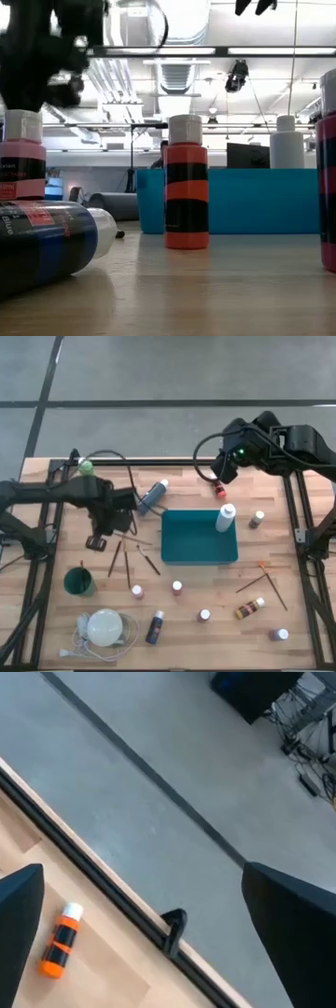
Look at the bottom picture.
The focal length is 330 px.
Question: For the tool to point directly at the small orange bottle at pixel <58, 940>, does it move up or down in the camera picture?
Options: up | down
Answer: down

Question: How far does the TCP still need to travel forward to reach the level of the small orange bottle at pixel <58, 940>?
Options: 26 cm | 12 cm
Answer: 26 cm

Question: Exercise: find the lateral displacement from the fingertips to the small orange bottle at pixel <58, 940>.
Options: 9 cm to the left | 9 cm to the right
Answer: 9 cm to the left

